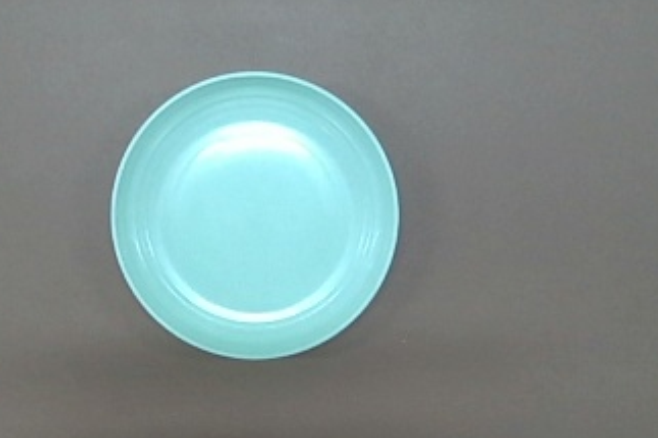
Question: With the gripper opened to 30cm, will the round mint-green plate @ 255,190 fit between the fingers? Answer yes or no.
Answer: Yes

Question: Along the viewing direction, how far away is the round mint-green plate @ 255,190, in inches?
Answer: Approx. 22.0in

